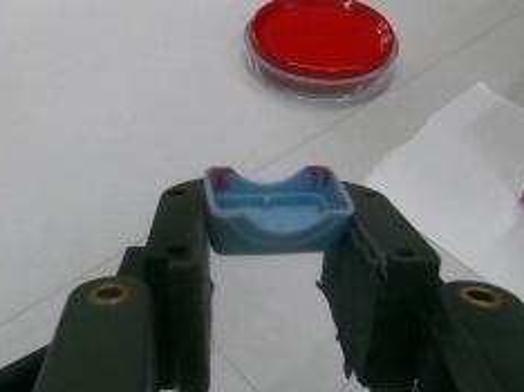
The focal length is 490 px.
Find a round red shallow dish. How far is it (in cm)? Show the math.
Pixel: (325, 39)
Edge pixels: (249, 40), (395, 40)
Apparent size = 395 − 249 = 146 px
Real size ≈ 7.5 cm
Depth = focal length × real size ÷ apparent size = 490 × 7.5 ÷ 146 = 25.2 cm
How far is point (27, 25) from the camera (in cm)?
27.5
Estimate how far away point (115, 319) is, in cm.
7.2
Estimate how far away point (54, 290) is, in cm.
17.7
